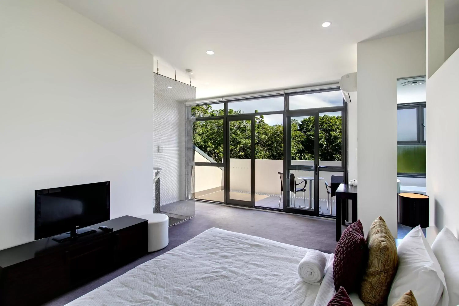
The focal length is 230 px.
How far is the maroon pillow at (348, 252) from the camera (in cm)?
126.7
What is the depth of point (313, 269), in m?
1.467
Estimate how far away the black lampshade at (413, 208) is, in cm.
200.8
